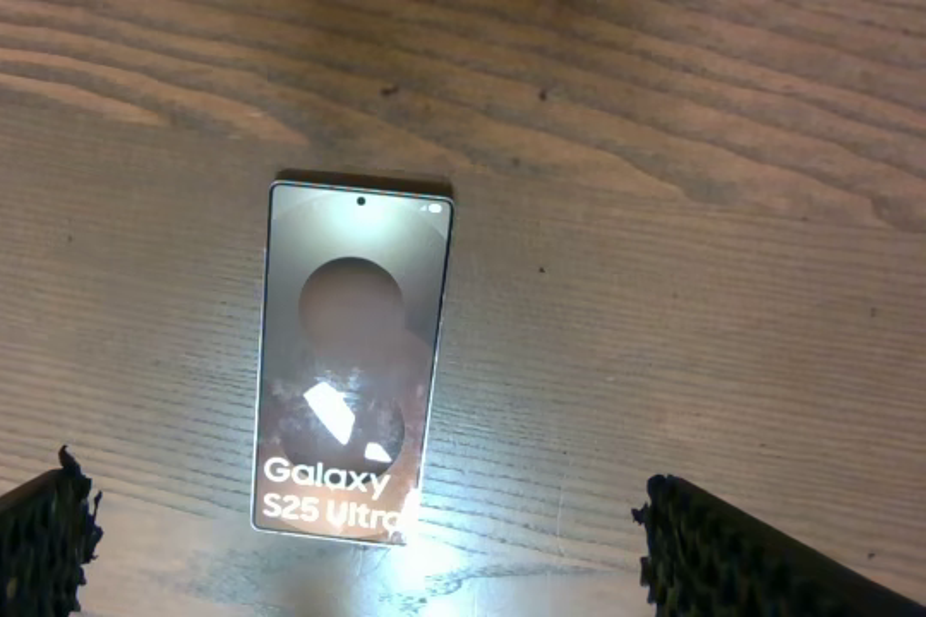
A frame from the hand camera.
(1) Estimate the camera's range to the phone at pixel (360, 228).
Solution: 229 millimeters
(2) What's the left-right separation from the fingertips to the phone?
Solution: Left by 8 millimeters
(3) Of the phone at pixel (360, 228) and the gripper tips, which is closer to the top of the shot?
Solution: The phone at pixel (360, 228)
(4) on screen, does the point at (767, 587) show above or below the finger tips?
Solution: Below
